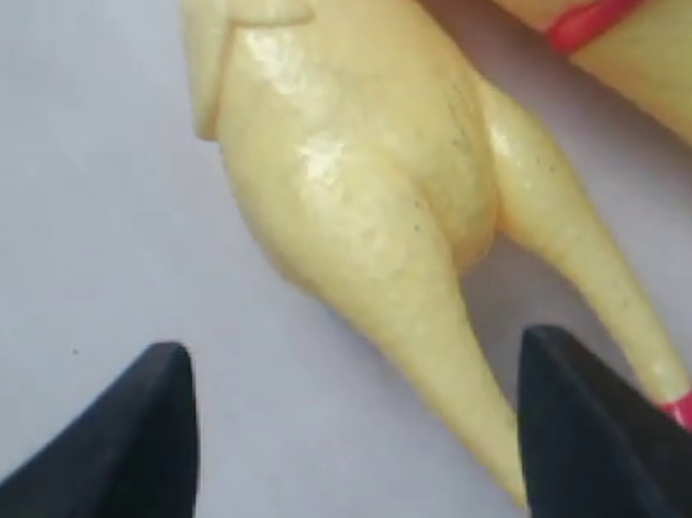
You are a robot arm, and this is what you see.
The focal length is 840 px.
Q: Are the camera and the surface at x=680, y=45 separated by more than 53 centimetres?
A: no
Q: Distance to the surface at x=660, y=400 exceeds distance to the surface at x=189, y=407 by how much? Answer in a sentence.
A: It's 11.7 centimetres deeper.
Q: What's the as-the-crow-flies distance from the surface at x=450, y=379 to the surface at x=442, y=120? Tell me briefly.
A: Approximately 6.6 centimetres.
Q: Distance, the surface at x=327, y=36 to the surface at x=519, y=261? Answer in a sentence.
A: I get 11.2 centimetres.
Q: Distance from the surface at x=660, y=400 to the surface at x=189, y=407? Answer in a sentence.
A: The distance is about 15.9 centimetres.
